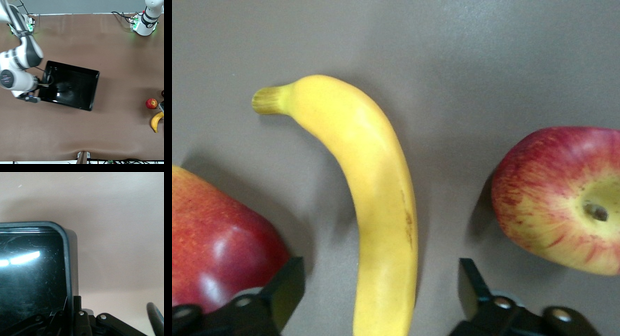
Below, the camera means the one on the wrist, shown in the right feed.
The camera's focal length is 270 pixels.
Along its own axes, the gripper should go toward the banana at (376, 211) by 0 cm left and 4 cm up.
